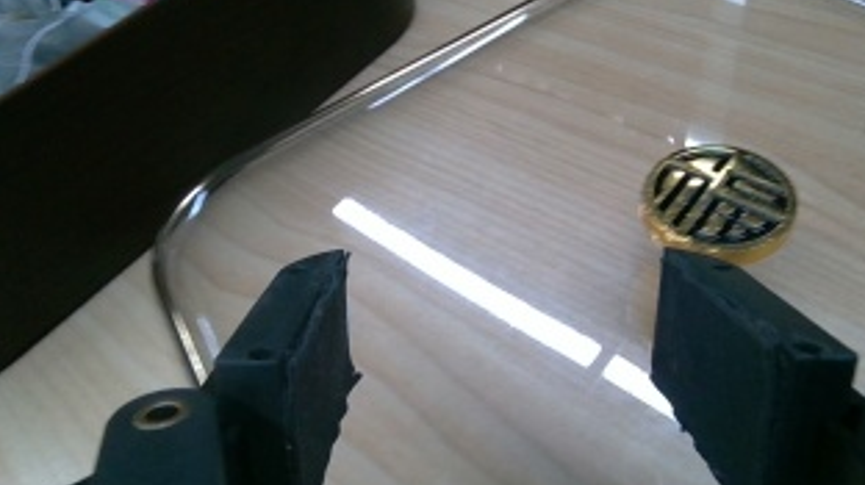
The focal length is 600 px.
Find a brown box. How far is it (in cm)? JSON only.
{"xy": [20, 209], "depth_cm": 16.0}
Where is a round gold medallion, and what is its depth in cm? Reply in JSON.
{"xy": [719, 195], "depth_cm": 12.8}
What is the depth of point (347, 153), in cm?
20.9
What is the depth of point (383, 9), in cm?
23.3
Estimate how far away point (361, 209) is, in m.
0.19
